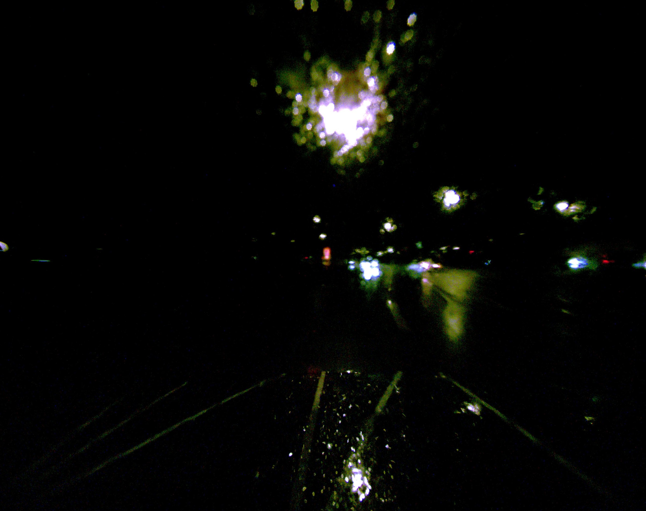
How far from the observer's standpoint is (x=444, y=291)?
10.9 meters

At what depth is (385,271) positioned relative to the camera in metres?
26.2

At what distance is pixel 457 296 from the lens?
920cm

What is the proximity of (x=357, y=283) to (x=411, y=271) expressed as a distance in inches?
537

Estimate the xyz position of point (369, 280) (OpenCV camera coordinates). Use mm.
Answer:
(3126, 1573, 15648)

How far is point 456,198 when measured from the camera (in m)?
33.5

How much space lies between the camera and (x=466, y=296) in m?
9.32

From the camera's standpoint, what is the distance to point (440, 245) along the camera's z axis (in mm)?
35704

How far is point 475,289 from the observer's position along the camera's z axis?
437 inches

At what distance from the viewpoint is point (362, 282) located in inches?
581

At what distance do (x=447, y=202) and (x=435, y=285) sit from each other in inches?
1072

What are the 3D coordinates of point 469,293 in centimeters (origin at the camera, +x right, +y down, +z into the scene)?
(628, 153, 981)

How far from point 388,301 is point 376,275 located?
12.7 metres

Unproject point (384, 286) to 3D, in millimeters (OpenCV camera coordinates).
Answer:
(3350, 1592, 12647)

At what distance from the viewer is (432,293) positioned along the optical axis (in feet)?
33.1
